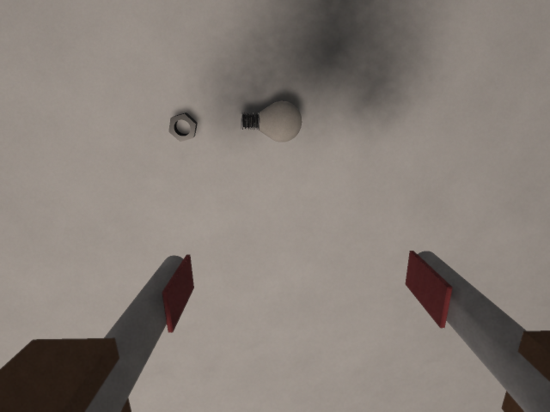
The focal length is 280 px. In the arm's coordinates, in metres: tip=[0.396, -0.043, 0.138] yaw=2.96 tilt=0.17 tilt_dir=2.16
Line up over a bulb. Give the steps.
Bulb: at (275, 121)
Where the gripper would land: (267, 172)
Error right in the picture ≈ 0.004 m
Error up in the picture ≈ 0.049 m
Picture right, in the arm's axes = (cos(yaw), sin(yaw)) = (cos(2.96), sin(2.96)) = (-0.984, 0.181)
Picture up, in the arm's axes = (-sin(yaw), cos(yaw)) = (-0.181, -0.984)
Move = error right · picture right + error up · picture up = 0.004 · (-0.984, 0.181) + 0.049 · (-0.181, -0.984) = (-0.013, -0.047) m
Target = tip + move = (0.396, -0.043) + (-0.013, -0.047) = (0.383, -0.090) m
Length of the move = √((-0.013)² + (-0.047)²) = 0.049 m
Lined up to begin with (within 0.02 m)? 0.049 ≥ 0.02, so no
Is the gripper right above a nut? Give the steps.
Nut: at (175, 130)
Where the gripper would land: (267, 172)
Error right in the picture ≈ -0.073 m
Error up in the picture ≈ 0.042 m
Picture right, in the arm's axes = (cos(yaw), sin(yaw)) = (cos(2.96), sin(2.96)) = (-0.984, 0.181)
Picture up, in the arm's axes = (-sin(yaw), cos(yaw)) = (-0.181, -0.984)
Move = error right · picture right + error up · picture up = -0.073 · (-0.984, 0.181) + 0.042 · (-0.181, -0.984) = (0.064, -0.055) m
Target = tip + move = (0.396, -0.043) + (0.064, -0.055) = (0.460, -0.098) m
Length of the move = √(0.064² + (-0.055)²) = 0.084 m
Lined up (within 0.02 m)? 0.084 ≥ 0.02, so no
